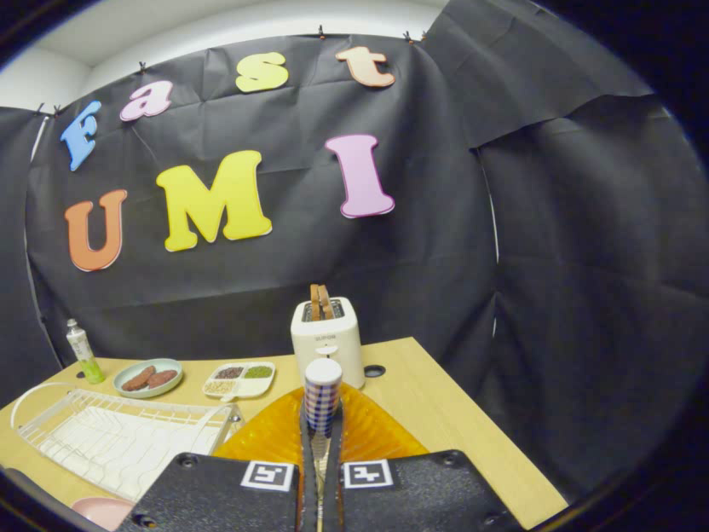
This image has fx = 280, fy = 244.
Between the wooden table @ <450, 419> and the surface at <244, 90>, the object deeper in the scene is the surface at <244, 90>.
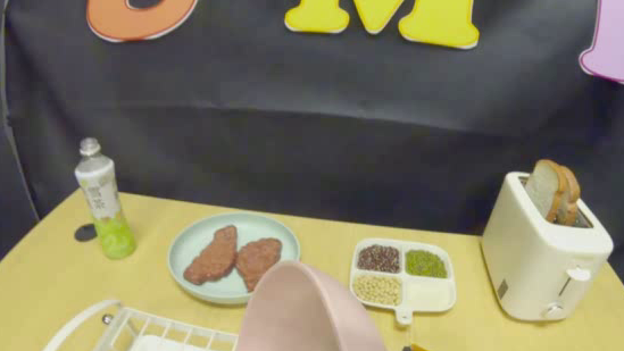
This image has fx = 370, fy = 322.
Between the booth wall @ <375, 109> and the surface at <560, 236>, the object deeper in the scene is the booth wall @ <375, 109>.
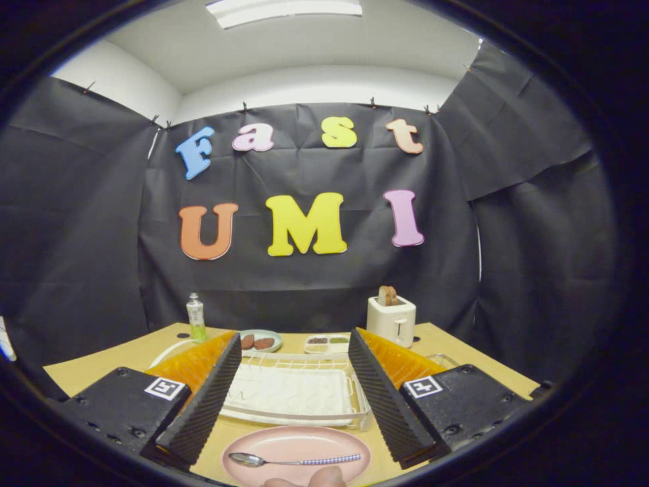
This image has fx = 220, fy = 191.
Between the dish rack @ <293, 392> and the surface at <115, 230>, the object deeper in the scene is the surface at <115, 230>.
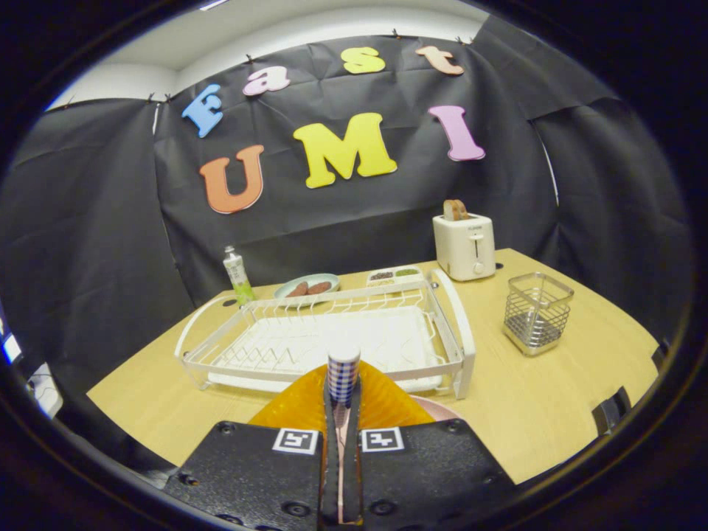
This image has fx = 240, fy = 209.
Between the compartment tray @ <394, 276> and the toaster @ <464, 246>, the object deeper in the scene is the compartment tray.
